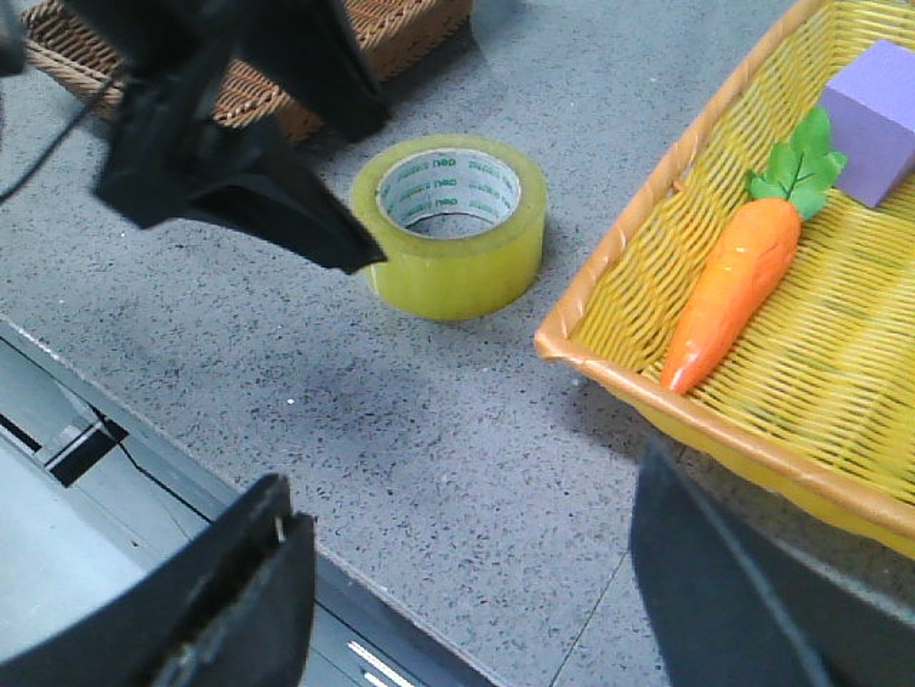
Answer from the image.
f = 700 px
Query: Say whether the arm needs to shift left or right to align with the toy carrot.
Result: right
Query: Give the lateral move that would center the gripper on the purple block. A rough figure will do.
Result: right by 224 mm
Query: What forward advance puts the fingertips level with the tape? A rough figure will do.
Result: 258 mm
Query: how far is the hand from the yellow basket @ (805, 411) at the finger tips
A rough figure will do.
Result: 277 mm
